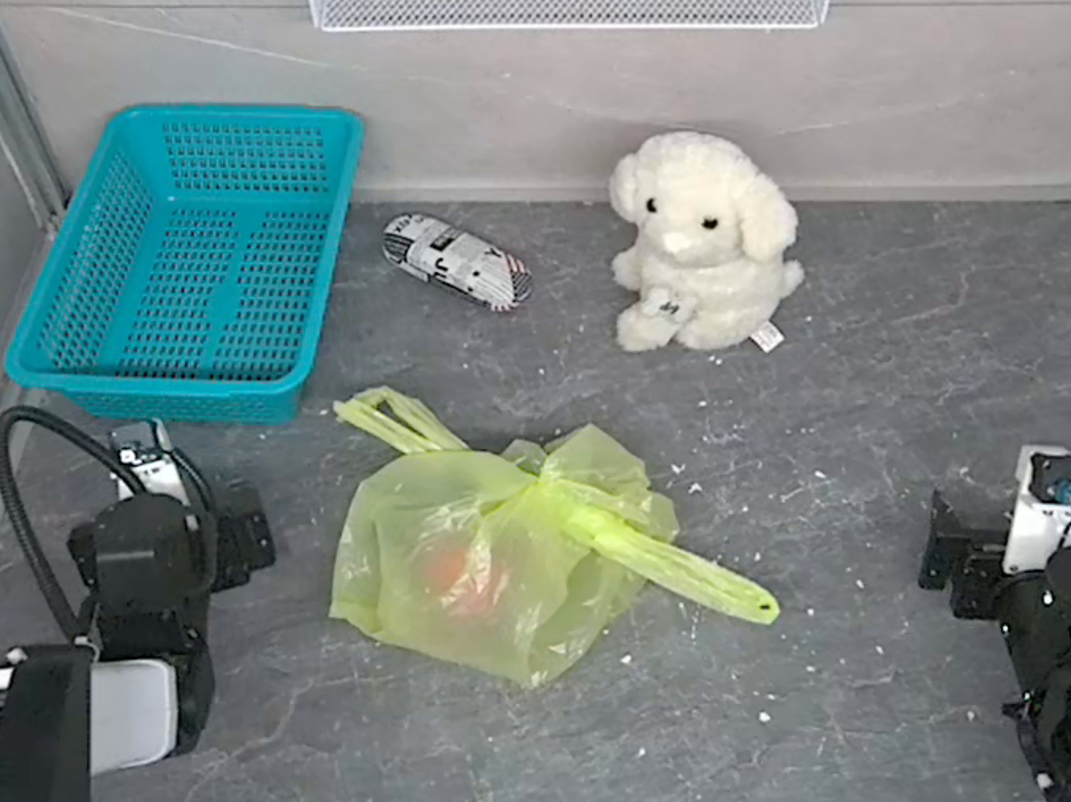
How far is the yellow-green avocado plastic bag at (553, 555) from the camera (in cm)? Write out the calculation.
Actual size: about 32.4 cm
Edges: (342, 516), (764, 594)
Size in pixels = sqrt((764 - 342)^2 + (594 - 516)^2) = 429 px
Focal length: about 1150 px
Distance from the camera = focal length * actual size / size in pixels = 1150 * 32.4 / 429 = 86.9 cm
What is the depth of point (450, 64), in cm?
113.8
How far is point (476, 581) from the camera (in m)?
0.789
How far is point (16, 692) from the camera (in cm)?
48.9
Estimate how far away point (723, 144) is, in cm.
97.5
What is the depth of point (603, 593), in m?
0.894
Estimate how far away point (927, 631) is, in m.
0.931
